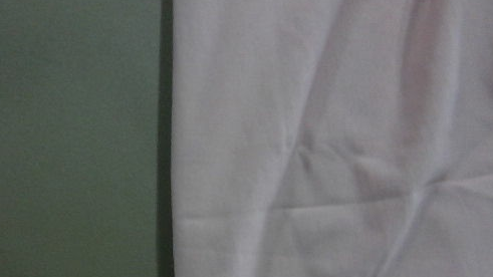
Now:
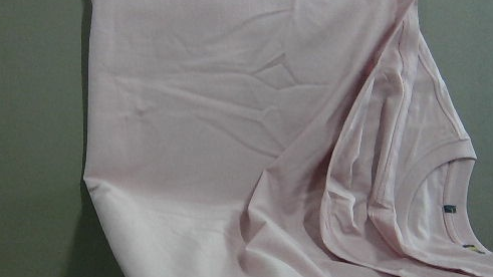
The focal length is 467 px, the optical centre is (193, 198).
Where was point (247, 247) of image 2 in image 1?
out of view
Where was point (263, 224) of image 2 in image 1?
out of view
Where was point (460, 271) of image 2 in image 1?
out of view
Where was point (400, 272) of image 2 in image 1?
out of view
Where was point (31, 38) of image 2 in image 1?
out of view
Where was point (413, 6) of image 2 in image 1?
out of view
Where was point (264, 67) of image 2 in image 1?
out of view
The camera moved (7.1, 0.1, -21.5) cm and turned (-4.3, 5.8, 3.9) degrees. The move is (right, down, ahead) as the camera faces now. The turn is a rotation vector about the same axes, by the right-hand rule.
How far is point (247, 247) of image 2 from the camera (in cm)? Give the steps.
Same point in image 1: out of view, so can't triangulate
Estimated depth ≈ 37.6 cm
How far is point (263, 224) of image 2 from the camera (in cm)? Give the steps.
Same point in image 1: out of view, so can't triangulate
Estimated depth ≈ 39.4 cm
